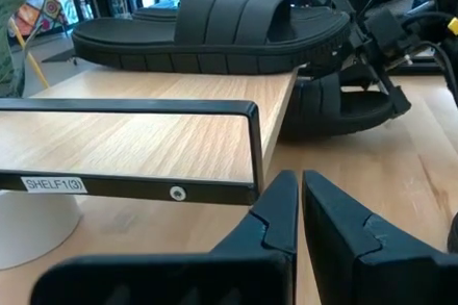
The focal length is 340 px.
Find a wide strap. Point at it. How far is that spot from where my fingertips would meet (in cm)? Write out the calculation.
Where the fingertips would meet: at (298, 181), depth ≈ 11.0 cm
Wide strap: at (230, 9), depth ≈ 25.3 cm
Forward = object depth - fingertip depth = 25.3 - 11.0 = 14.3 cm
Right of the fingertips ≈ -3.8 cm
Down from the fingertips ≈ -10.4 cm
Total distance = sqrt(forward^2 + right^2 + down^2) = sqrt(14.3^2 + (-3.8)^2 + (-10.4)^2) = 18.1 cm
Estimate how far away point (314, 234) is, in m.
0.085
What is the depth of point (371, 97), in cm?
42.7
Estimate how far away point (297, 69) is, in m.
0.268
